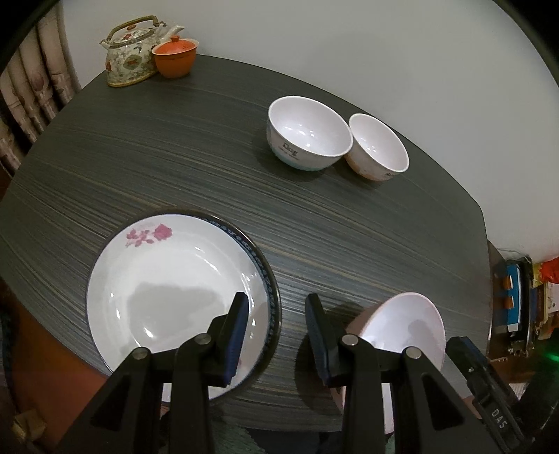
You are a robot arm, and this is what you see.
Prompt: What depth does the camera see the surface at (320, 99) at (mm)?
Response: Its depth is about 341 mm.

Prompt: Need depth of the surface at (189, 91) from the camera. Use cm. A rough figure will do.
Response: It's about 27 cm away.

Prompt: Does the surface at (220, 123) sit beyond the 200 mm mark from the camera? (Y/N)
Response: Y

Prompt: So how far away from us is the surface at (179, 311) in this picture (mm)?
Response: 174 mm.

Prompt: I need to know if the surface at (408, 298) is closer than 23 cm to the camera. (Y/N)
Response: Y

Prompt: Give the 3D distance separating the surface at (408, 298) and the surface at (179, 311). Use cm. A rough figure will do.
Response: 21 cm or so.

